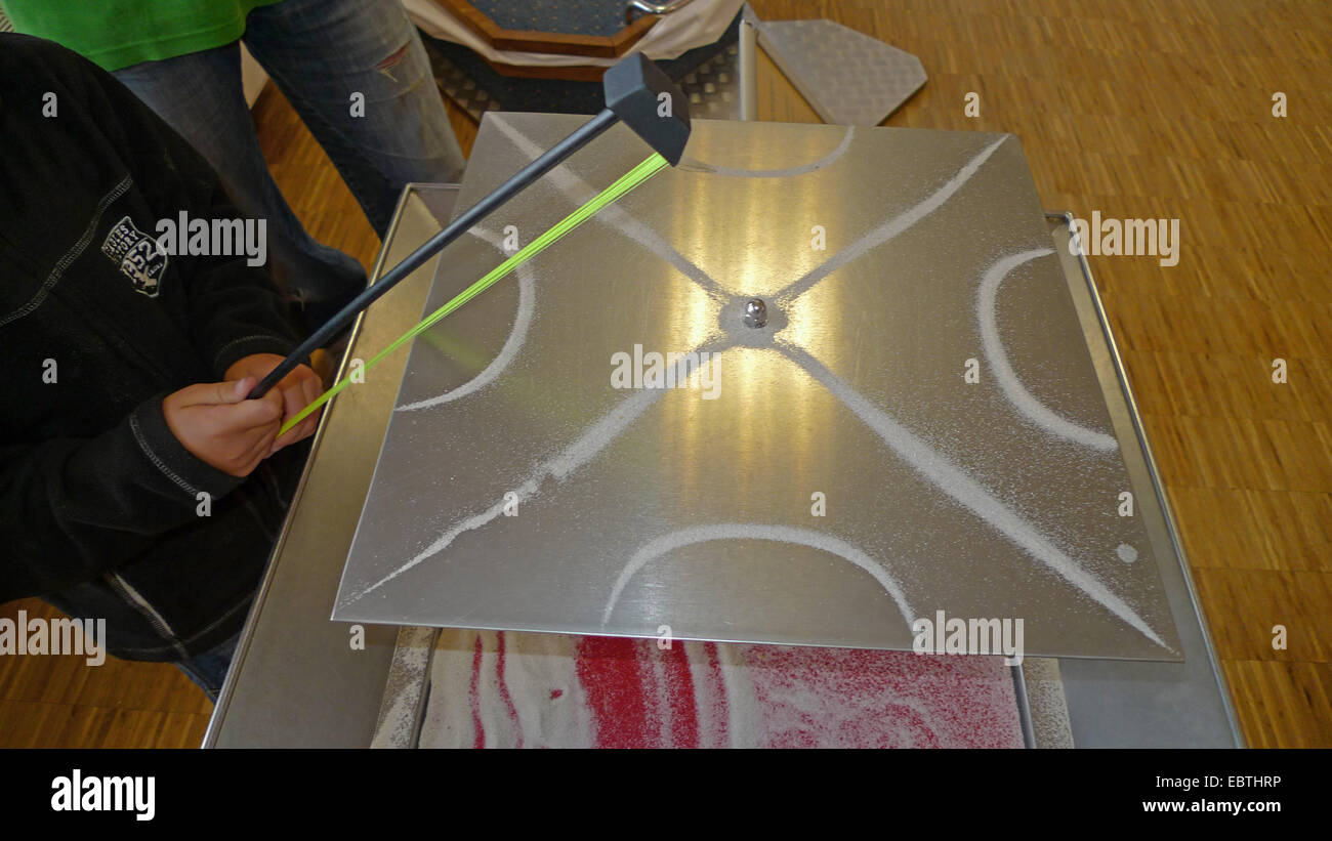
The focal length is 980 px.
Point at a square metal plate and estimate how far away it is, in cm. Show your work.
Location: (773, 413)
Edges: (400, 406), (1119, 400)
Apparent span = sqrt((1119 - 400)**2 + (406 - 400)**2) = 719 px
Physical span ~ 50.0 cm
Depth = focal length * physical span / apparent span = 980 * 50.0 / 719 = 68.2 cm
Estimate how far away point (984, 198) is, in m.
0.810
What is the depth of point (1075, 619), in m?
0.609
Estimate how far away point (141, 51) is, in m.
0.855
